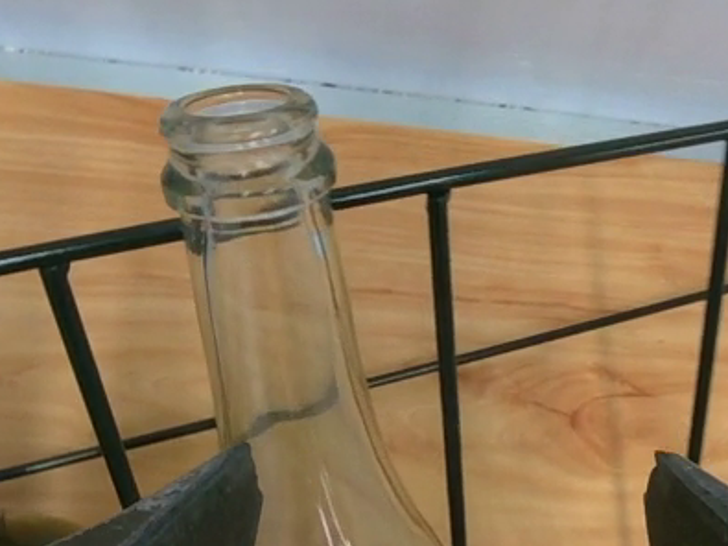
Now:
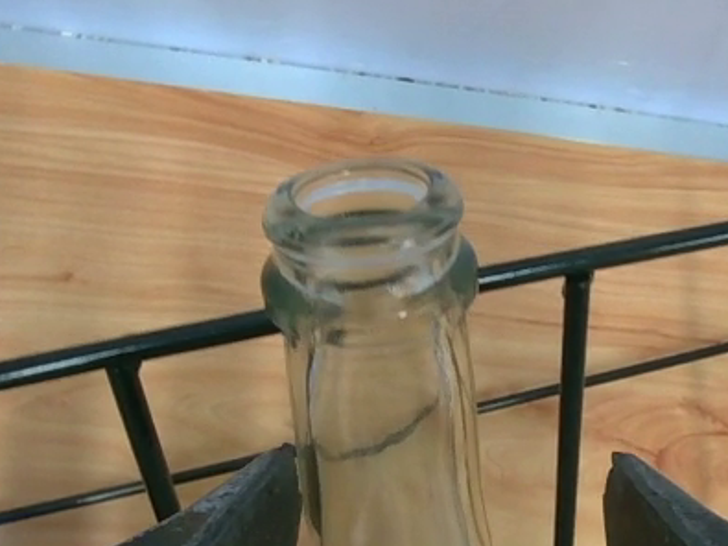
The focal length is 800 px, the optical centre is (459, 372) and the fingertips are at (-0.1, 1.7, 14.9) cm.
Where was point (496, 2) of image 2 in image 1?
[405, 9]
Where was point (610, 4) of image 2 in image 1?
[507, 8]
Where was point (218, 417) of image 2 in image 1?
[159, 392]
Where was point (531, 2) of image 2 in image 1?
[436, 8]
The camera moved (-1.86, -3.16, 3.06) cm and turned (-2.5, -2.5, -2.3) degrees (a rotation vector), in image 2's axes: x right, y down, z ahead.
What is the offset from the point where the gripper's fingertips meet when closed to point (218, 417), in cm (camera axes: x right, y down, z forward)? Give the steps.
Match in image 1: (159, 392)
Lens distortion: small
With the camera's turn undone = (159, 392) rotated by (2.5, 2.5, 2.3) degrees = (198, 346)
Shift in y = 346 - 417 = -71 px
Pixels from centre = 346 - 372 = -26 px
Depth = (focal length * move down - pixels from centre * move ahead) / shift = (800 * (-3.16) - (-26) * 3.06) / (-71) = (-2528 - (-79.56)) / (-71) = -2448.44 / (-71) = 34.5 cm
Right of the camera = (x - centre x) * depth / focal length = (218 - 459) * 34.5 / 800 = -10.4 cm
Down from the camera = (y - centre y) * depth / focal length = (417 - 372) * 34.5 / 800 = 1.9 cm
Offset = (right, down, depth) - fingertips = (-10.4, 1.9, 34.5) - (-0.1, 1.7, 14.9) = (-10.3, 0.2, 19.6) cm
If I closed now, would that point be between the fingertips? no
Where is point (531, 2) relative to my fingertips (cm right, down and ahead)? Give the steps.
Match in image 1: (436, 8)
Lens distortion: small
With the camera's turn undone = (436, 8) rotated by (2.5, 2.5, 2.3) degrees = (486, -35)
Shift in x = 486 - 531 = -45 px
Pixels from centre = 486 - 459 = 27 px
Depth = (focal length * move right - pixels from centre * move ahead) / shift = (800 * (-1.86) - 27 * 3.06) / (-45) = (-1488 - 82.62) / (-45) = -1570.62 / (-45) = 34.9 cm
Right of the camera: about 3.2 cm
Down from the camera: about -16.3 cm
Offset = (right, down, depth) - fingertips = (3.2, -16.3, 34.9) - (-0.1, 1.7, 14.9) = (3.3, -18.0, 20.0) cm
If I closed now, would that point be between the fingertips? no
